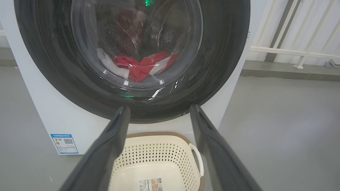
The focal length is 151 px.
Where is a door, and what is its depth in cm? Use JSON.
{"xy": [224, 37], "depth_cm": 34.2}
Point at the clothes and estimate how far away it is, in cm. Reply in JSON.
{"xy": [143, 66], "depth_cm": 45.1}
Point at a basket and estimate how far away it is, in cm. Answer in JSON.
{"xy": [153, 135], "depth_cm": 51.9}
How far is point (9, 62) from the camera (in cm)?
83.1
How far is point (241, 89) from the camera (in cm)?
118.3
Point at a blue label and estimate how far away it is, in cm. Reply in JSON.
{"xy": [64, 144], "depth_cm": 50.5}
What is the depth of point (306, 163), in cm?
69.8
